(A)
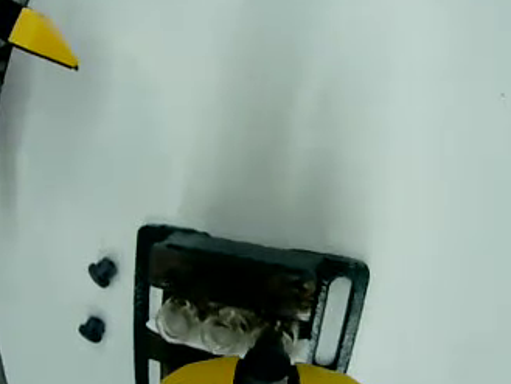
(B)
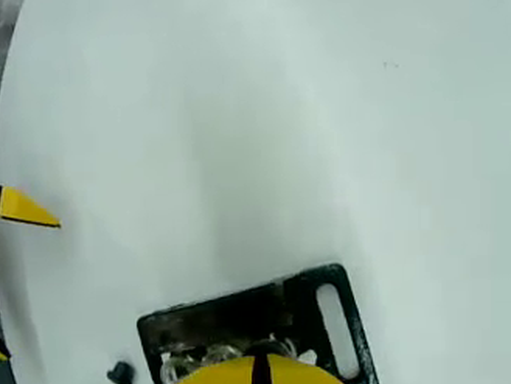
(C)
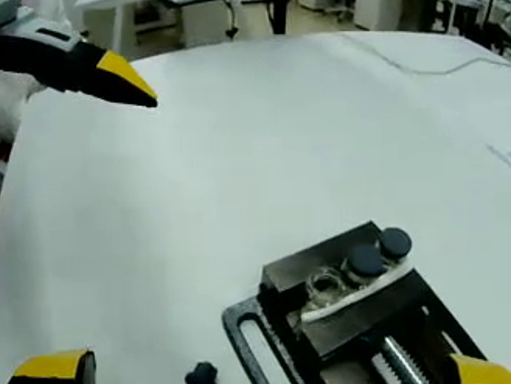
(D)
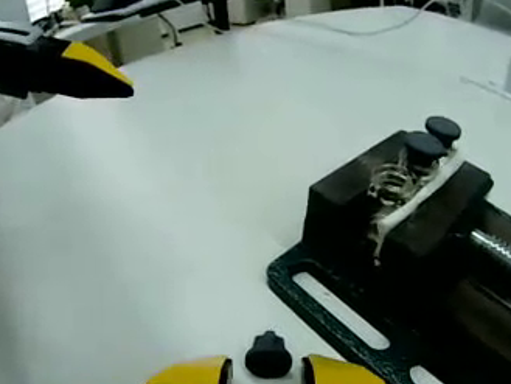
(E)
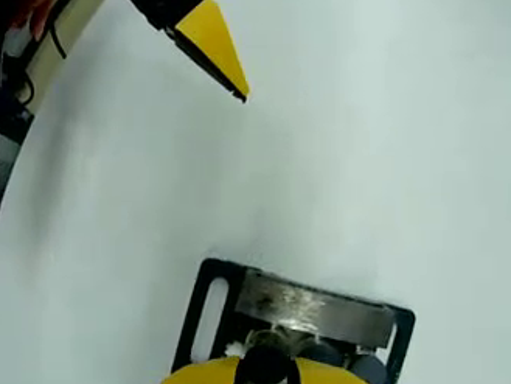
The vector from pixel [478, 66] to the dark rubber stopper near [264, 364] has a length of 29.0 cm.
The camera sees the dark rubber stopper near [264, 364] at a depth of 11.6 cm.
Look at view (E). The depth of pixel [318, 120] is 21.9 cm.
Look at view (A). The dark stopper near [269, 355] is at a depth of 11.4 cm.
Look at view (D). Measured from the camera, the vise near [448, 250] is 11.8 cm away.
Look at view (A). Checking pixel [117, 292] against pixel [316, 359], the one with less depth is pixel [316, 359].
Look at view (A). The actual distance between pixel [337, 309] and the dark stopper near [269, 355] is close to 7.2 cm.
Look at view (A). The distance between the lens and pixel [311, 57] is 17.8 cm.
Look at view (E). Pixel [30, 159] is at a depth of 22.2 cm.
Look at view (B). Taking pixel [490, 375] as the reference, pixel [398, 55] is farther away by 6.0 cm.
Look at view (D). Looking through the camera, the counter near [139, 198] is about 22.3 cm away.
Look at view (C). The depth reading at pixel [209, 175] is 30.3 cm.
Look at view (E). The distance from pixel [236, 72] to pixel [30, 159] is 19.5 cm.
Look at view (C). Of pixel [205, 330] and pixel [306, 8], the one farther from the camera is pixel [306, 8].
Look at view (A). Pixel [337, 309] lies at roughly 17.2 cm from the camera.
